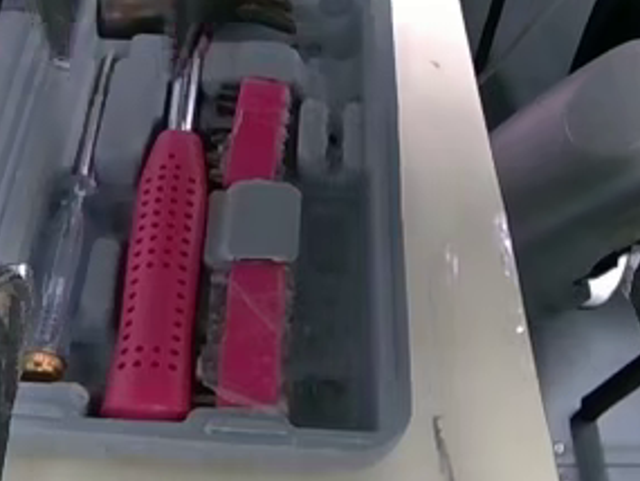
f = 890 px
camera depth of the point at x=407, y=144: 30.1 cm
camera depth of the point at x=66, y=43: 22.8 cm
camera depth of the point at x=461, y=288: 26.9 cm
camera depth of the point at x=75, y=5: 22.4 cm
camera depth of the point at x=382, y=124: 28.5 cm
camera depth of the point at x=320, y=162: 27.7 cm
